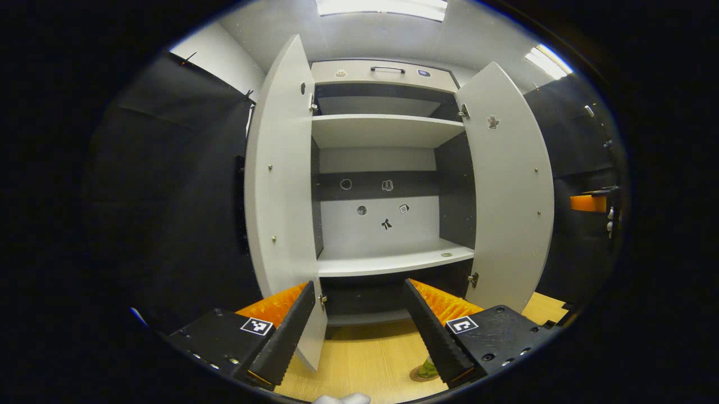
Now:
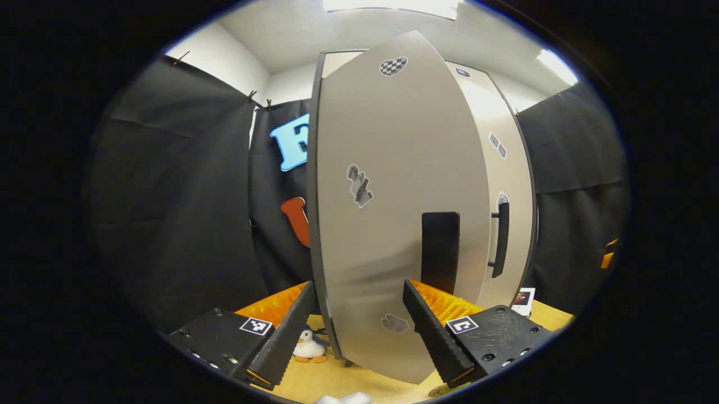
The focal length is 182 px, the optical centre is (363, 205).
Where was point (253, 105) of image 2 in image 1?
[249, 103]
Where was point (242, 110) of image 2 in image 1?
[240, 108]
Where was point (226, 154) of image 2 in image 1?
[225, 147]
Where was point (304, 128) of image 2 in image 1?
hidden
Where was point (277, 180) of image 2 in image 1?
hidden
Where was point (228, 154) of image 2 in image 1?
[227, 147]
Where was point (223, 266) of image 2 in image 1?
[219, 245]
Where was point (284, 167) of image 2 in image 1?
hidden
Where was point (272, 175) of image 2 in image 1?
hidden
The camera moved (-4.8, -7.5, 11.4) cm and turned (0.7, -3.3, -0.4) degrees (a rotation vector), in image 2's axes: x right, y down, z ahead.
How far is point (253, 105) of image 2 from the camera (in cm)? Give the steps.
Match in image 1: (249, 103)
Lens distortion: too large to triangulate
Depth ≈ 74.8 cm
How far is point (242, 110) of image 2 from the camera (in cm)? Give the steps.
Match in image 1: (240, 108)
Lens distortion: too large to triangulate
Depth ≈ 67.3 cm
